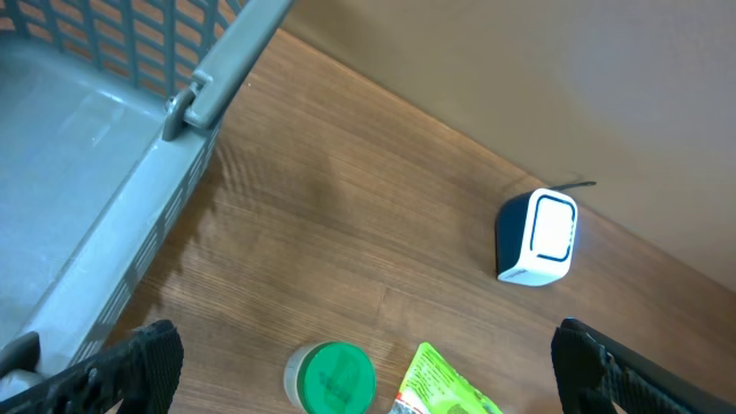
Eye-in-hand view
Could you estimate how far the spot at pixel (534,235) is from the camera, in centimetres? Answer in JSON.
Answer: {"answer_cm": 48.5}
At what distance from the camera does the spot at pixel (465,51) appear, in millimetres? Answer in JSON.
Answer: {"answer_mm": 469}
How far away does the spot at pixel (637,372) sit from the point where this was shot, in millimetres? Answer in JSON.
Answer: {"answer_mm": 67}
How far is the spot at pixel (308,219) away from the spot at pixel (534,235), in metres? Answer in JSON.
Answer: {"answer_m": 0.291}
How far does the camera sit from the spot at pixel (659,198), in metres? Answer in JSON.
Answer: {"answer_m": 0.592}
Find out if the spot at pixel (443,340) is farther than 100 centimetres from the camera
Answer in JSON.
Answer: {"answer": false}
